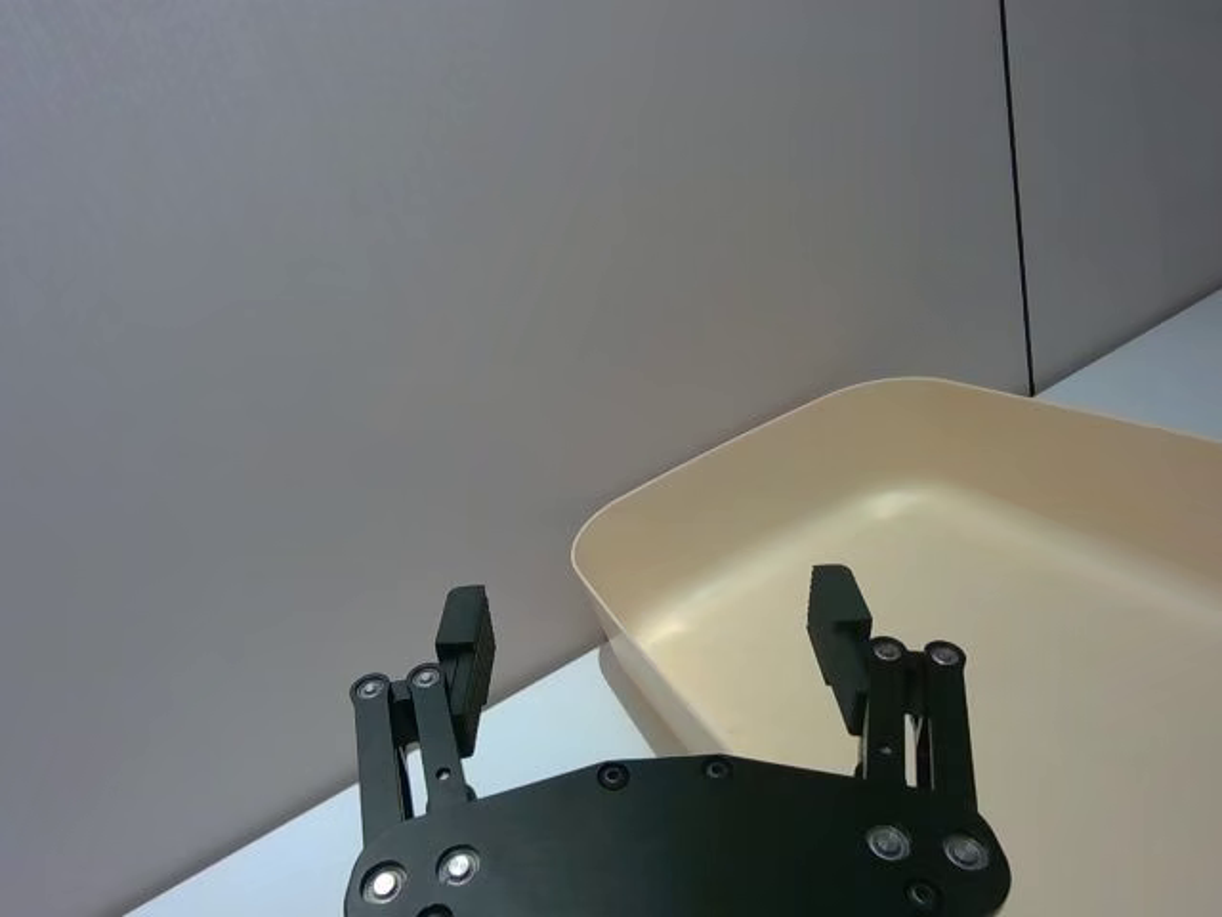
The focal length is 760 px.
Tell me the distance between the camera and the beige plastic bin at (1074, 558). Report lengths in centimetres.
About 37.2 centimetres
